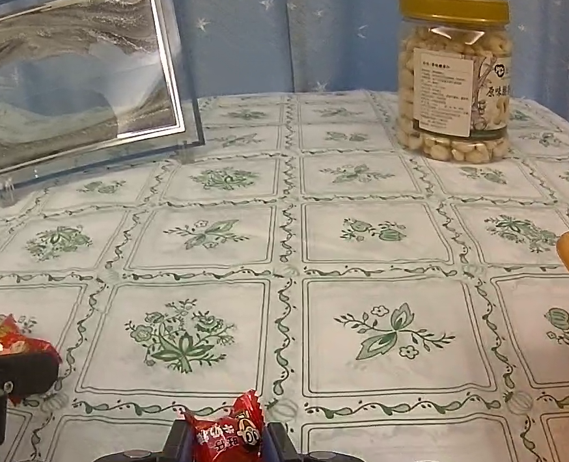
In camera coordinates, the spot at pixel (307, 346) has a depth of 210 mm.
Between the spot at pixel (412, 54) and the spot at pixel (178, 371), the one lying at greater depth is the spot at pixel (412, 54).
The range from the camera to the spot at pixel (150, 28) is 384 mm.
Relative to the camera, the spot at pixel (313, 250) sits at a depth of 274 mm.
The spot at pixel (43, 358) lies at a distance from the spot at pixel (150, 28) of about 307 mm.
